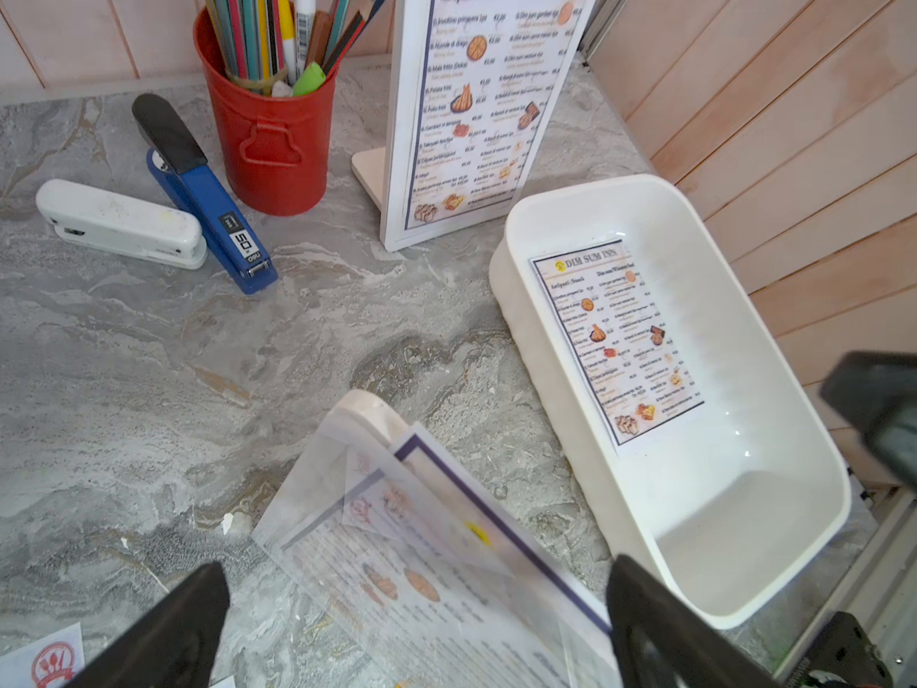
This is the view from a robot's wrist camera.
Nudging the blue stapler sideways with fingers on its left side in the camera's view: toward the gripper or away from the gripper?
toward the gripper
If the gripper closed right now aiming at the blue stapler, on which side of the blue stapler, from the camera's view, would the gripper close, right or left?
right
